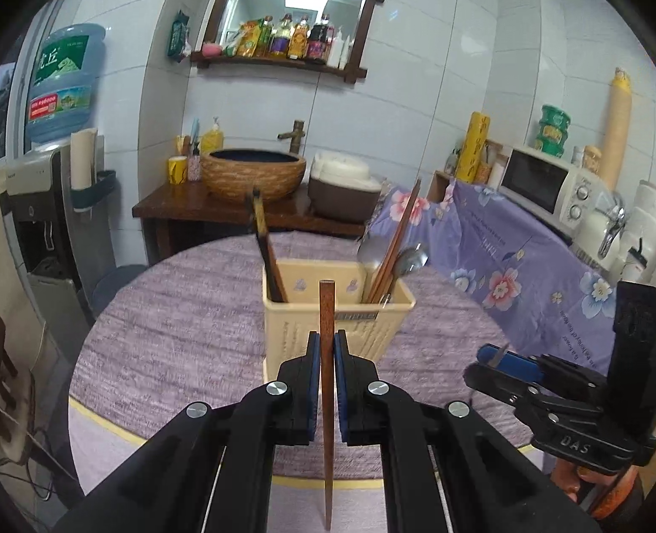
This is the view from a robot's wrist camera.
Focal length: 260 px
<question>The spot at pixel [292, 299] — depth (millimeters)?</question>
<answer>approximately 280 mm</answer>
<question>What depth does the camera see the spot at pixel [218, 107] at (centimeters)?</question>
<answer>approximately 91.3 cm</answer>
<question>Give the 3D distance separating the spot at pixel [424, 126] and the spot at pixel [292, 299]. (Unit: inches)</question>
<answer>approximately 47.8 in</answer>
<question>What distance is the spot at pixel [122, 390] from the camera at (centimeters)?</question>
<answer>approximately 21.9 cm</answer>
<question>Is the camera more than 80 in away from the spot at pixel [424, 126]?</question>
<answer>no</answer>
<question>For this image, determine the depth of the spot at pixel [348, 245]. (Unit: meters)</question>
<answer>approximately 0.661 m</answer>
